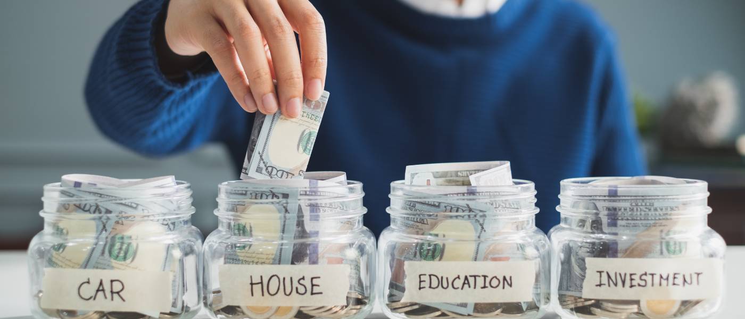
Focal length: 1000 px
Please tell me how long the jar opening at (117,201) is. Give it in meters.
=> 0.089
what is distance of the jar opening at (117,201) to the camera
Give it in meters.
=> 0.593
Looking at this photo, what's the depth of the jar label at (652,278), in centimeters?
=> 58.0
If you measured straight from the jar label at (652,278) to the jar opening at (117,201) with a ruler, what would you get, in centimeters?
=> 31.7
